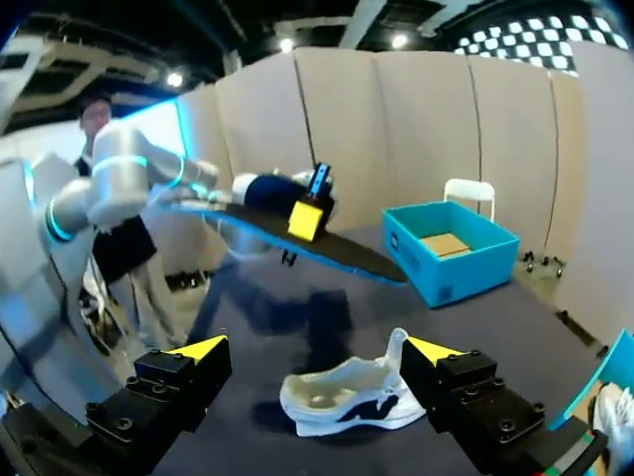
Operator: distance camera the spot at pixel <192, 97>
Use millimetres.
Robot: 1575 millimetres
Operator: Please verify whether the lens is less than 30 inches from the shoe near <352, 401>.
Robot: yep
